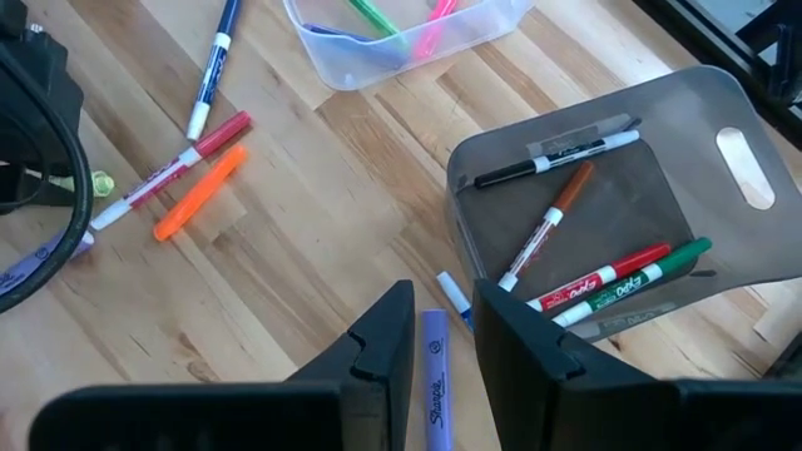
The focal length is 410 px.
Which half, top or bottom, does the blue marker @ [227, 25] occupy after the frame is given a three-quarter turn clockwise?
Bottom.
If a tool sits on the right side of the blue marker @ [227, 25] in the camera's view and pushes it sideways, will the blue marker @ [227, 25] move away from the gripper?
Yes.
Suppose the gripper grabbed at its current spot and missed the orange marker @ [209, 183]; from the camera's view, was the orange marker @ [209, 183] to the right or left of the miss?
Left.
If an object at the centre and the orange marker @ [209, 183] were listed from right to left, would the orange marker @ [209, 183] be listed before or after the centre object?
After.
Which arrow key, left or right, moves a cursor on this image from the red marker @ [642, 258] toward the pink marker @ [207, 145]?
Left.
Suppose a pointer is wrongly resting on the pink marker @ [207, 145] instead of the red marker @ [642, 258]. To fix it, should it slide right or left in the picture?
Right.
